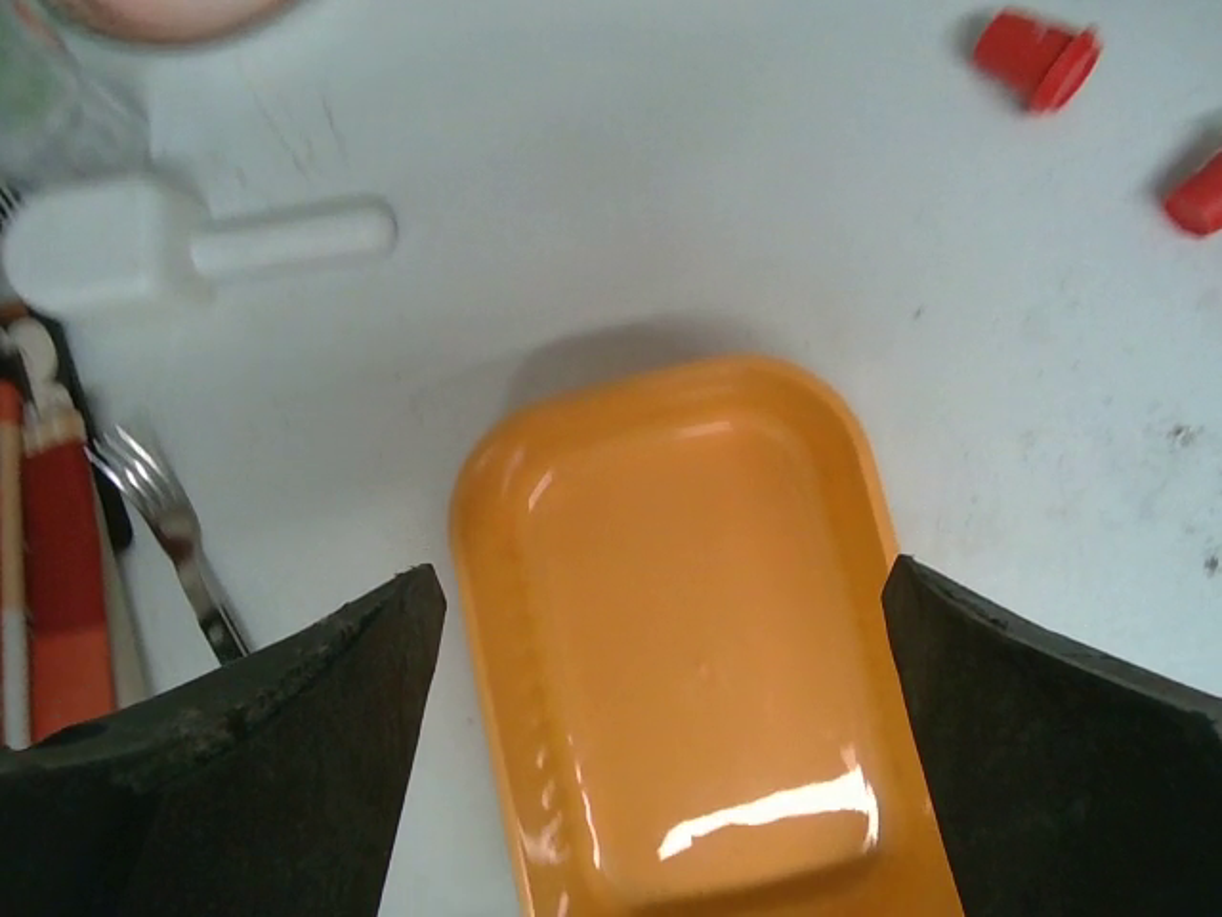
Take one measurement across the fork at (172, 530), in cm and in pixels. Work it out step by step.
Real span ≈ 13.3 cm
Opposite edges: (110, 432), (245, 643)
Apparent span = √((245 - 110)² + (643 - 432)²) = 250 px
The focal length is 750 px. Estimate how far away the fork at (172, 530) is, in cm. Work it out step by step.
Depth = focal length · real span / apparent span = 750 · 13.3 / 250 = 39.9 cm
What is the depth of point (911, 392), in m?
0.335
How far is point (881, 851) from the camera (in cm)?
31.8
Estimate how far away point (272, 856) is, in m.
0.079
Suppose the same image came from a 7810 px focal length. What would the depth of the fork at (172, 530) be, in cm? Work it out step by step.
Depth = focal length · real span / apparent span = 7810 · 13.3 / 250 = 415.5 cm
